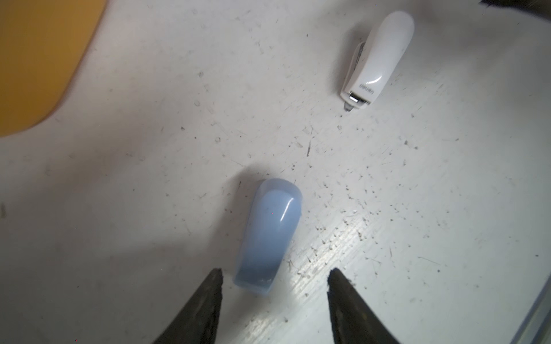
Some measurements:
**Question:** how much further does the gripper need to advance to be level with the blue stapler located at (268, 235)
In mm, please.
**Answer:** 14 mm

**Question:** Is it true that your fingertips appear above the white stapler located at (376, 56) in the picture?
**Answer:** no

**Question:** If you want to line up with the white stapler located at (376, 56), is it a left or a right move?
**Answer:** right

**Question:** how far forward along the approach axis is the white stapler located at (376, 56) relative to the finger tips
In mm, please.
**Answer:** 89 mm

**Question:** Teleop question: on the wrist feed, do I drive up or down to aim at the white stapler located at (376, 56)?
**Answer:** up

